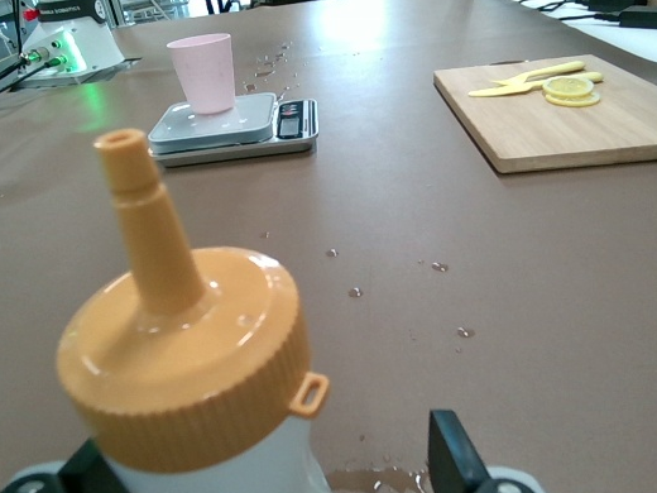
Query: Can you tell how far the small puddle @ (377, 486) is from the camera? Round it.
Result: Its depth is about 9 inches.
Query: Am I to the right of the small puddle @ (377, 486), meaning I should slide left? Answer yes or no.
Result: no
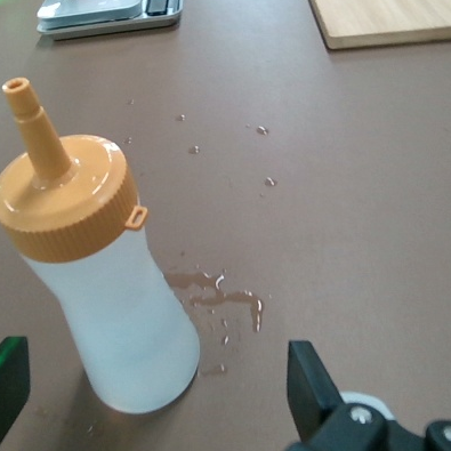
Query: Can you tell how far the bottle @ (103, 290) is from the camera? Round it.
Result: Its depth is about 7 inches.
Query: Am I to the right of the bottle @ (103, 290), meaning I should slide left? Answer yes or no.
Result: yes
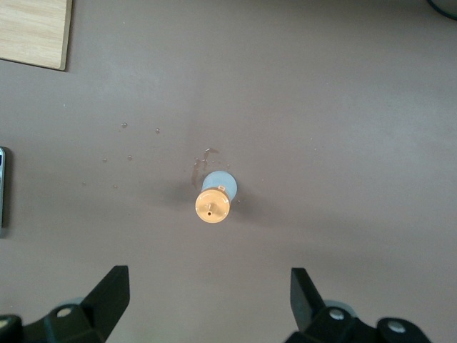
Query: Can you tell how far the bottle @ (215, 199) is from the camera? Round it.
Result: Its depth is about 17 inches.
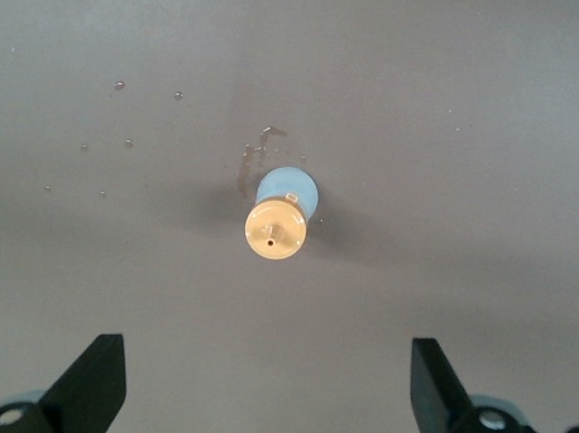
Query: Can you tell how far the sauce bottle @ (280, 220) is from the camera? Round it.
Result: Its depth is about 17 inches.
